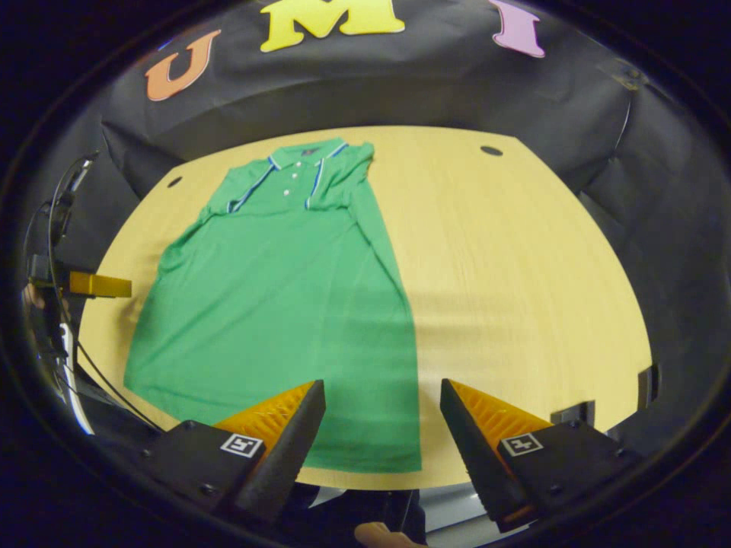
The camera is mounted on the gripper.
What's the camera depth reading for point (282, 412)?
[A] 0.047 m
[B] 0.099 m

B

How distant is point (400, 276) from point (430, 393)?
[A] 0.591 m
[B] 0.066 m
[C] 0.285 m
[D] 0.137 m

D

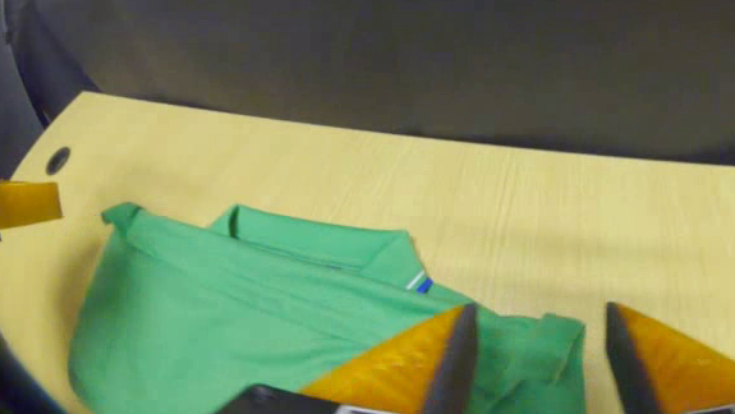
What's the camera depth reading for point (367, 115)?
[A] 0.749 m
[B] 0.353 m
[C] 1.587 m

B

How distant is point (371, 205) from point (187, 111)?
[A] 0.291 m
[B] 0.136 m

A

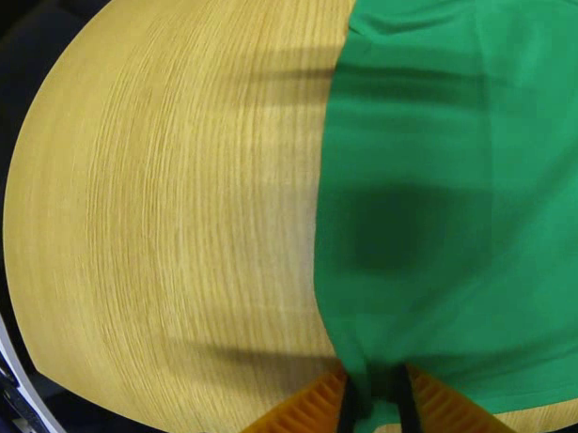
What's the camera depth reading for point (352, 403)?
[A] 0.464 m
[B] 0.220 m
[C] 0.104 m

C

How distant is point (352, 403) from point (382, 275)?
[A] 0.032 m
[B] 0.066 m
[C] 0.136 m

B

